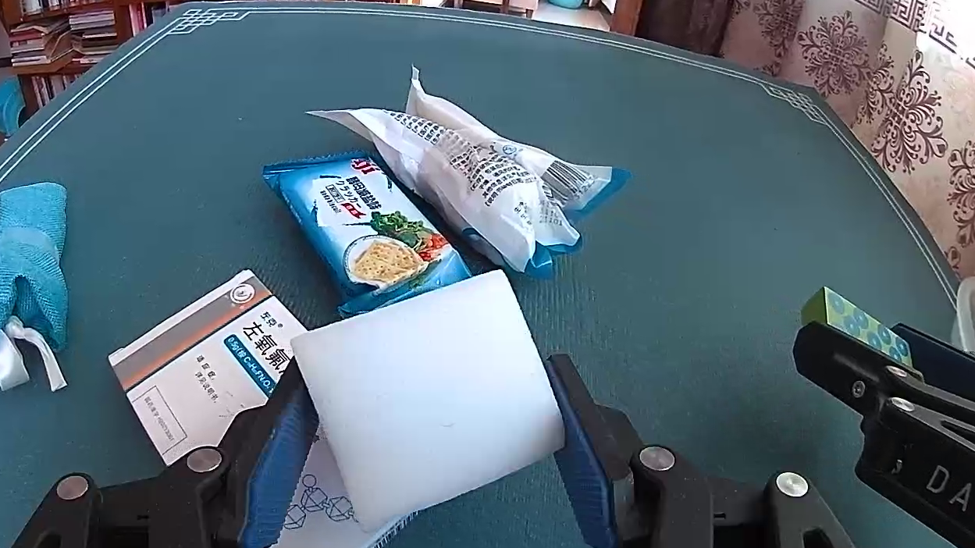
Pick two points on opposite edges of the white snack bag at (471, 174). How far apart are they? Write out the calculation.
Actual span ≈ 10.9 cm
Edges: (341, 110), (569, 222)
Apparent span = √((569 − 341)² + (222 − 110)²) = 254 px
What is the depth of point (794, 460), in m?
0.135
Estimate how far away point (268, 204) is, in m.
0.222
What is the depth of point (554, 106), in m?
0.314
